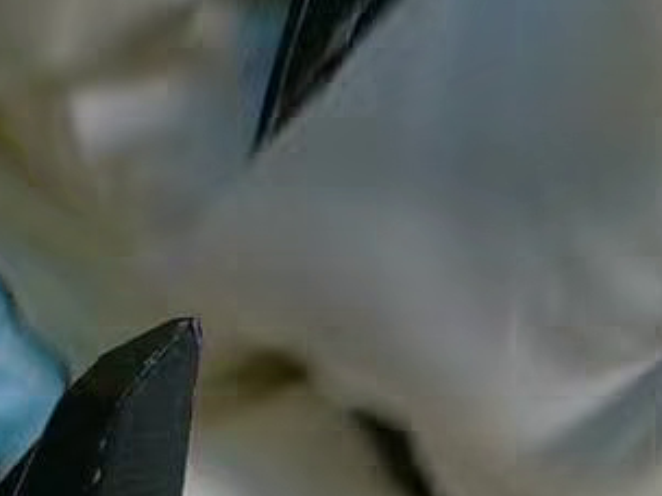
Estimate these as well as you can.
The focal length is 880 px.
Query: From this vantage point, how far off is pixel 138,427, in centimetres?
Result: ~9.0 centimetres
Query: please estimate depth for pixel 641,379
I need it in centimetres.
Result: ~10.6 centimetres
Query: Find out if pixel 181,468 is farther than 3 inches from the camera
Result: yes
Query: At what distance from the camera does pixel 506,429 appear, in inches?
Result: ~4.5 inches
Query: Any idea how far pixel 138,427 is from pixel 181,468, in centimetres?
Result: ~1.7 centimetres
